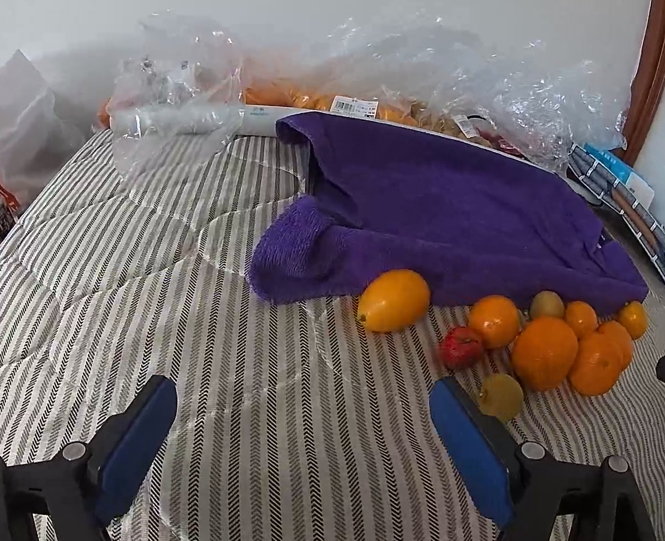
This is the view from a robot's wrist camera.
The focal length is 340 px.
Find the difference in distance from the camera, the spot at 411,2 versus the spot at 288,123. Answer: 8.1 cm
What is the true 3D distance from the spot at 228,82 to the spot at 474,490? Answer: 32.7 cm
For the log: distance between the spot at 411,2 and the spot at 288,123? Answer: 31.1 cm
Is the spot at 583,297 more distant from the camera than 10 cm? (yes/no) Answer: Yes
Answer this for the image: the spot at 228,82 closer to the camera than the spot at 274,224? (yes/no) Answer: No
